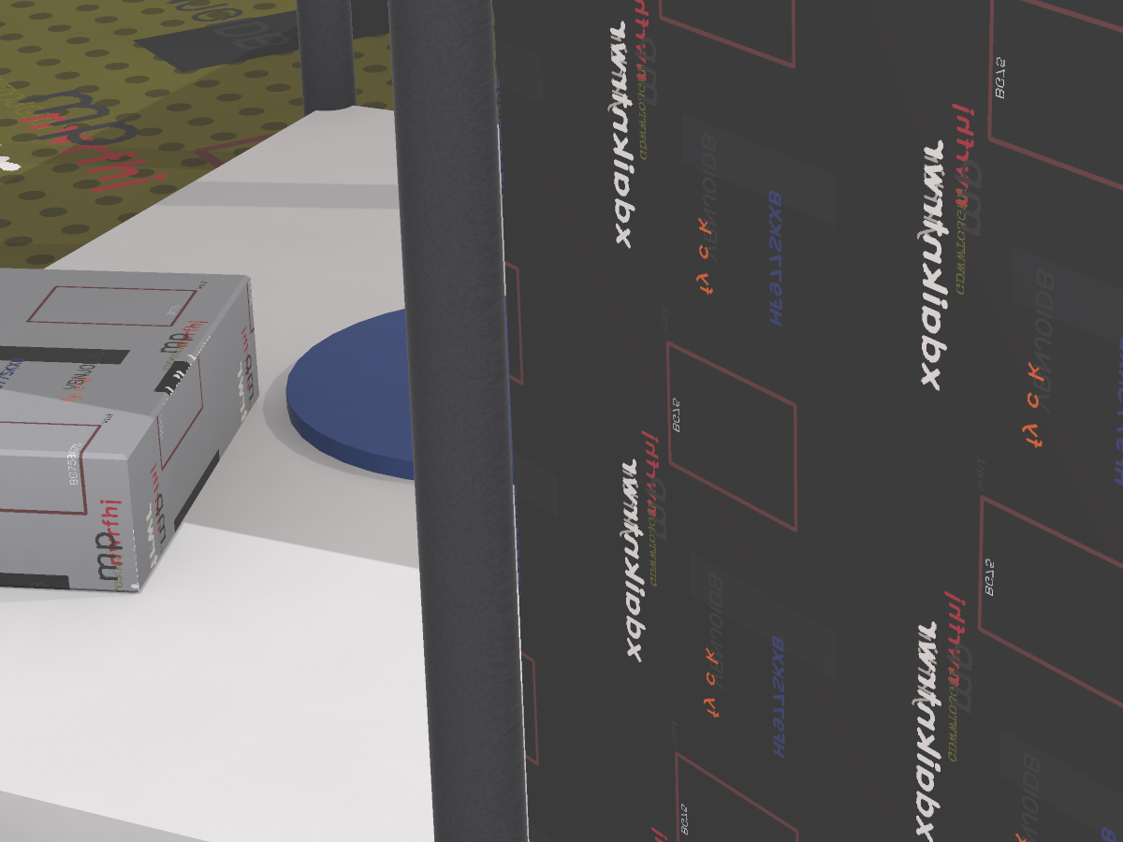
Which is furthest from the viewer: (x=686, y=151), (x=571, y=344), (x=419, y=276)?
(x=419, y=276)

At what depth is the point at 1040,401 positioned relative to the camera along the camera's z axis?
0.319 metres

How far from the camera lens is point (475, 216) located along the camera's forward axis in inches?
17.43

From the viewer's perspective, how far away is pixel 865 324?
339mm

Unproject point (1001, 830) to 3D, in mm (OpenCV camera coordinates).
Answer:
(45, 42, 342)

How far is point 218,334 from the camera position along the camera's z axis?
639 mm

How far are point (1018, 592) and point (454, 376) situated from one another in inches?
5.42

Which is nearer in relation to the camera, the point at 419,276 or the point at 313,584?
the point at 419,276

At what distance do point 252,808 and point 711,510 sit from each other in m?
0.172

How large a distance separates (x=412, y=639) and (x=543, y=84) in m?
0.212

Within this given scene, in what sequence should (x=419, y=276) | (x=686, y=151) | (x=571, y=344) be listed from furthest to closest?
(x=419, y=276) → (x=571, y=344) → (x=686, y=151)

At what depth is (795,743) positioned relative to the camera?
0.369 meters

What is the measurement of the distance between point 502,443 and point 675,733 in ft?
0.261

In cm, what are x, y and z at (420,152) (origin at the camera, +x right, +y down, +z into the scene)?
(-1.9, -3.6, 43.9)

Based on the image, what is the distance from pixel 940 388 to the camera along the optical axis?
331 millimetres

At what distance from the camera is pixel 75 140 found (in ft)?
2.883

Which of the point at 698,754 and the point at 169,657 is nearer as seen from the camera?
the point at 698,754

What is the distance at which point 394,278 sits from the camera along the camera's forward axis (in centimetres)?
73.2

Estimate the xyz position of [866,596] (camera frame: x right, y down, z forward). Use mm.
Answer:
(32, 19, 351)

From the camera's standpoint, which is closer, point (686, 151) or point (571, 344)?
point (686, 151)

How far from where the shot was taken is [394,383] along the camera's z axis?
0.667 metres

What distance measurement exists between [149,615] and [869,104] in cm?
28.4

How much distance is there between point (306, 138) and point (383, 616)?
26.3 cm
